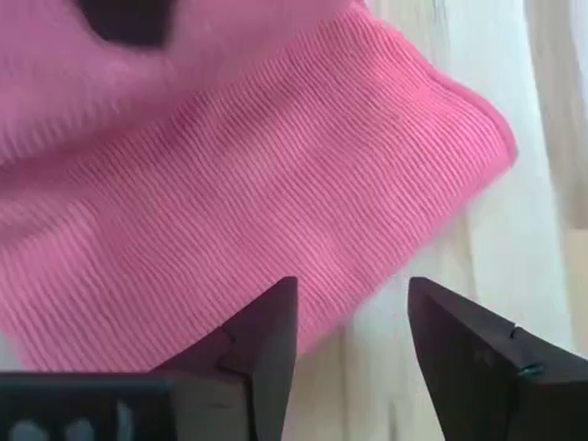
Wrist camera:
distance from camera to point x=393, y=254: 5.3 inches
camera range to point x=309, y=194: 5.3 inches
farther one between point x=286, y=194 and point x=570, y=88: Point x=570, y=88
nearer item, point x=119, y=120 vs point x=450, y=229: Point x=119, y=120
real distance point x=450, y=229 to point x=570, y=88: 3.9 inches
